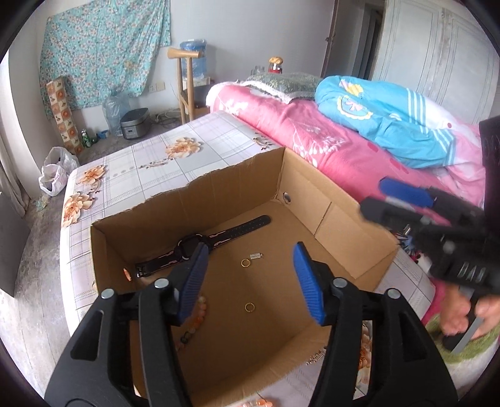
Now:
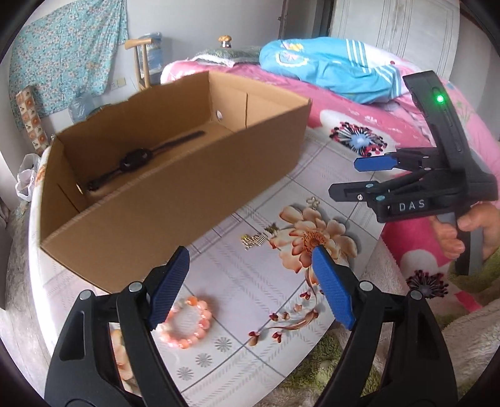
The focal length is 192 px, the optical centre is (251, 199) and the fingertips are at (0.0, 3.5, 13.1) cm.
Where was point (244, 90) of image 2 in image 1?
[327, 194]
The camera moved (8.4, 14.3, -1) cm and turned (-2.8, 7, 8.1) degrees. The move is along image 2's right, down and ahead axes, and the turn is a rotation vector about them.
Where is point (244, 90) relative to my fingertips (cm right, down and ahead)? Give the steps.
In image 1: (327, 194)
Lens distortion: too large to triangulate
Depth ≈ 27.1 cm
Right of the camera ≈ -1.2 cm
Down from the camera ≈ -17.3 cm
From the fingertips = (right, down, depth) - fingertips = (-1.2, -17.3, 27.1) - (0.0, 3.5, 13.1) = (-1.2, -20.8, 14.0) cm
Is that point where the fingertips would close? no
